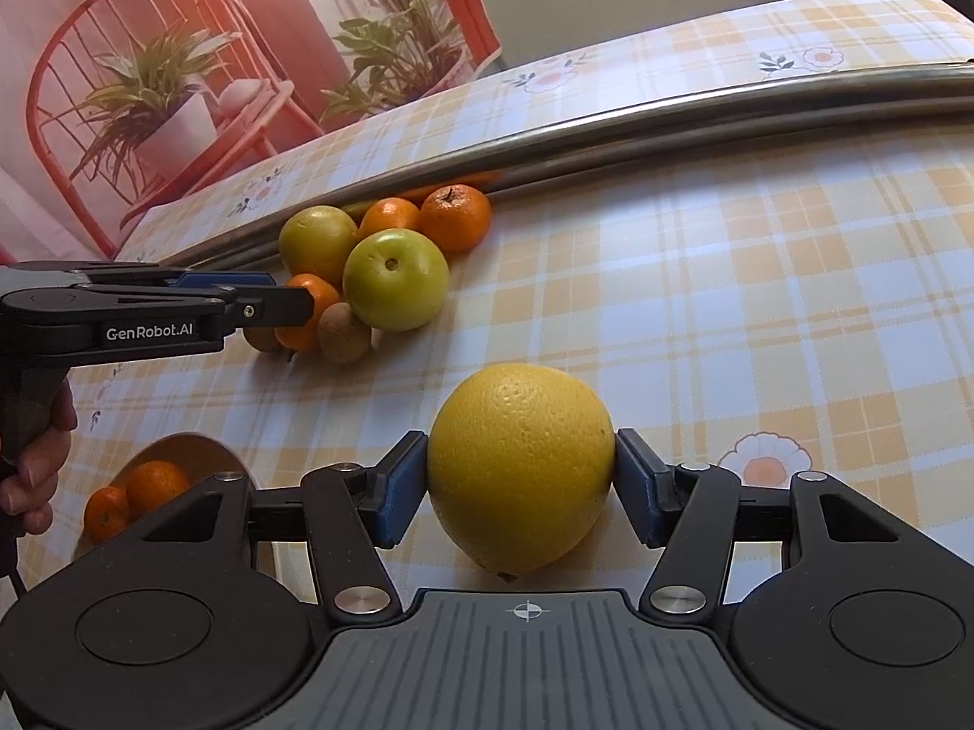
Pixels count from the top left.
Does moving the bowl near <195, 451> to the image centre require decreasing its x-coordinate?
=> no
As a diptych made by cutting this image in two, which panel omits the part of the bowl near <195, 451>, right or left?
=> right
